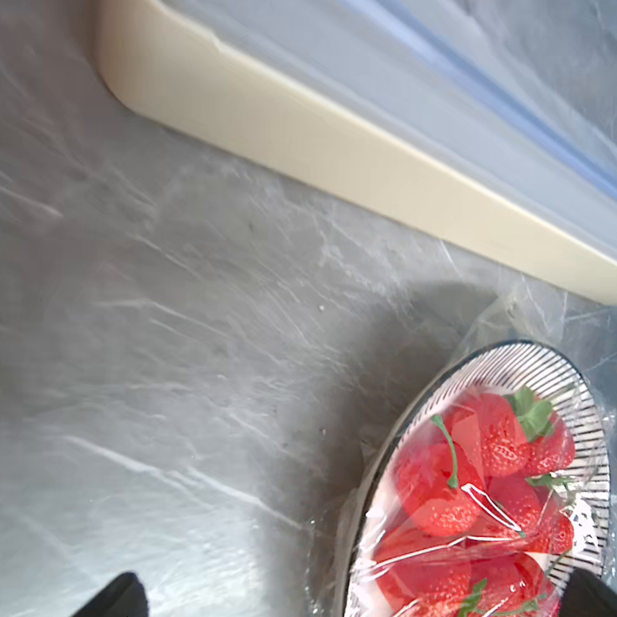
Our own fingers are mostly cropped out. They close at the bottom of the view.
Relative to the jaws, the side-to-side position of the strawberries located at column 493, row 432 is six centimetres right.
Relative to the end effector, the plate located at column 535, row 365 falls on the right.
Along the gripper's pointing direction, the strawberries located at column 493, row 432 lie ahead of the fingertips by ten centimetres.
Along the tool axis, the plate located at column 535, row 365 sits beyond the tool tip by thirteen centimetres.
